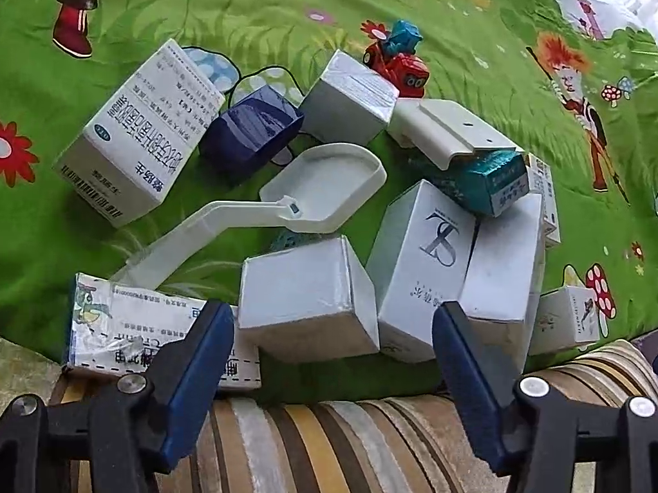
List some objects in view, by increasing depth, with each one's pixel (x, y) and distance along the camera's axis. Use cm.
white cardboard box: [116, 330]; 11.1 cm
white cardboard box: [127, 158]; 12.4 cm
white cardboard box: [313, 301]; 13.2 cm
white plastic scoop: [326, 185]; 17.0 cm
white cardboard box: [499, 295]; 17.1 cm
white cardboard box: [417, 262]; 18.2 cm
dark blue box: [245, 137]; 18.3 cm
teal box: [485, 184]; 18.6 cm
white cardboard box: [349, 102]; 20.2 cm
white cardboard box: [566, 316]; 21.4 cm
red toy car: [407, 72]; 25.2 cm
white cardboard box: [541, 181]; 29.6 cm

